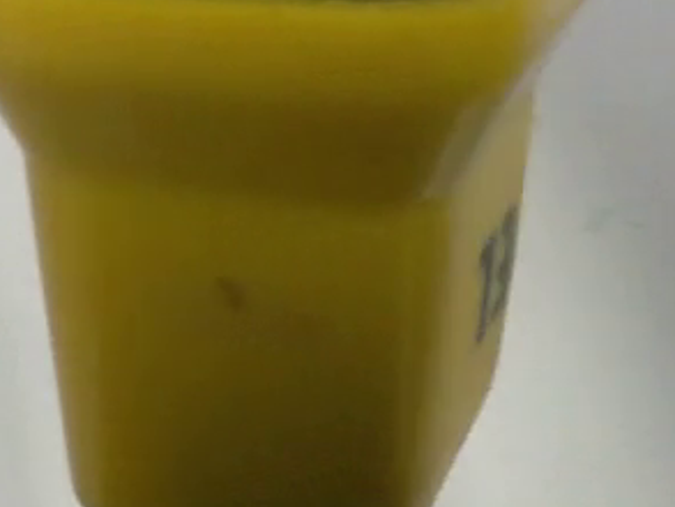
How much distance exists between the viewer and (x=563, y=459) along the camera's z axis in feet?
1.06

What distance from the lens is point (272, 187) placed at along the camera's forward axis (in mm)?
62

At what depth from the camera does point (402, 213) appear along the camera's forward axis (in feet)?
0.20

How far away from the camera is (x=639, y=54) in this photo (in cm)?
38.6

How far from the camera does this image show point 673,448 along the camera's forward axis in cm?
31.4

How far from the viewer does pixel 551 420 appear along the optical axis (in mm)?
330

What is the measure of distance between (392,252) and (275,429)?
17 mm

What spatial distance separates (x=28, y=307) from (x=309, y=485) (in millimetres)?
377

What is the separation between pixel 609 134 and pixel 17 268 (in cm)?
25.4

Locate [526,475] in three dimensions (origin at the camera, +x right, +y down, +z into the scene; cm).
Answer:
(6.1, 7.3, 32.4)

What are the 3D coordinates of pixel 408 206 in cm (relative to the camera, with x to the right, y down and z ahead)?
(0.4, -0.3, 6.2)

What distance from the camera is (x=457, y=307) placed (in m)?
0.07

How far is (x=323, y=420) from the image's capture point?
6.9 cm

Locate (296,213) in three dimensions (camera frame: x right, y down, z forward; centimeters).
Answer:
(-0.3, -0.2, 6.2)

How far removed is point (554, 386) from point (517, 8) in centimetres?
28.9

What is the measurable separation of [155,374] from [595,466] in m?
0.27

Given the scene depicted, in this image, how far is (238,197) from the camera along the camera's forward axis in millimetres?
63
